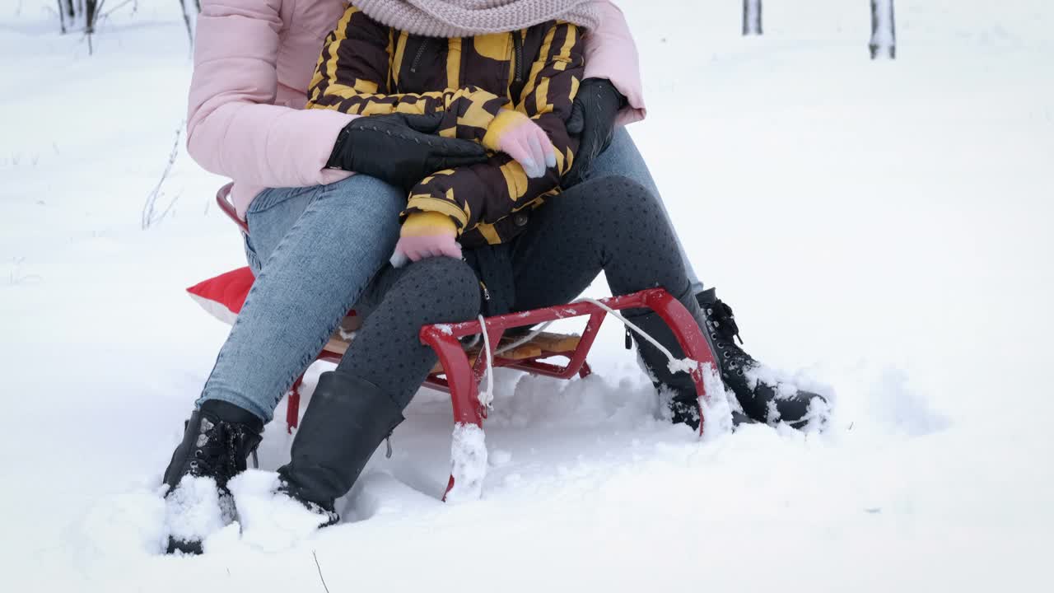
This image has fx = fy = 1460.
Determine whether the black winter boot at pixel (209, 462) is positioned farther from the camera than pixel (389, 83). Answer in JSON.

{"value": false}

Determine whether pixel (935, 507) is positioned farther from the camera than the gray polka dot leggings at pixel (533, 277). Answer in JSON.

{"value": false}

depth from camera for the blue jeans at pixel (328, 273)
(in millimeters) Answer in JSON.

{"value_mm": 2214}

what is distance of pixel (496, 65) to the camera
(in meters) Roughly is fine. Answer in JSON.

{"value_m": 2.46}

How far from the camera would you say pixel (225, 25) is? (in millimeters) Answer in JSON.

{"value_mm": 2450}

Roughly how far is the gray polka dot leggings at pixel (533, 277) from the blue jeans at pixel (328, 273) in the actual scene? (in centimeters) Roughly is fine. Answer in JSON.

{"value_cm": 40}

